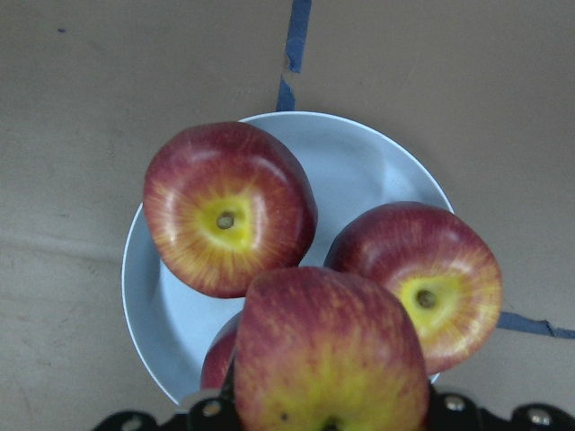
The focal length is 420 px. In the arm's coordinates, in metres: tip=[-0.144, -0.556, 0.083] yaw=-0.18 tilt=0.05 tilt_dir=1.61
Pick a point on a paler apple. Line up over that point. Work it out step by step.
Paler apple: at (330, 358)
Going straight down, the gripper lands at: (312, 311)
Gap right in the picture ≈ -0.001 m
Gap up in the picture ≈ 0.025 m, ignoring height (the point only appears below the landing spot because of the viewpoint)
Picture right, in the arm's axes = (cos(yaw), sin(yaw)) = (cos(-0.18), sin(-0.18)) = (0.984, -0.179)
Picture up, in the arm's axes = (-sin(yaw), cos(yaw)) = (0.179, 0.984)
Move = gap right × picture right + gap up × picture up = -0.001 × (0.984, -0.179) + 0.025 × (0.179, 0.984) = (0.003, 0.025) m
New position = tip + move = (-0.144, -0.556) + (0.003, 0.025) = (-0.141, -0.531) m
Length of the move = √(0.003² + 0.025²) = 0.025 m
Lined up before moving (within 0.02 m)? 0.025 ≥ 0.02, so no
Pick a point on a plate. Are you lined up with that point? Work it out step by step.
Plate: at (358, 170)
Going straight down, the gripper lands at: (312, 311)
Gap right in the picture ≈ 0.025 m
Gap up in the picture ≈ 0.081 m
Picture right, in the arm's axes = (cos(yaw), sin(yaw)) = (cos(-0.18), sin(-0.18)) = (0.984, -0.179)
Picture up, in the arm's axes = (-sin(yaw), cos(yaw)) = (0.179, 0.984)
Move = gap right × picture right + gap up × picture up = 0.025 × (0.984, -0.179) + 0.081 × (0.179, 0.984) = (0.039, 0.075) m
New position = tip + move = (-0.144, -0.556) + (0.039, 0.075) = (-0.105, -0.481) m
Length of the move = √(0.039² + 0.075²) = 0.085 m
Lined up (within 0.02 m)? 0.085 ≥ 0.02, so no
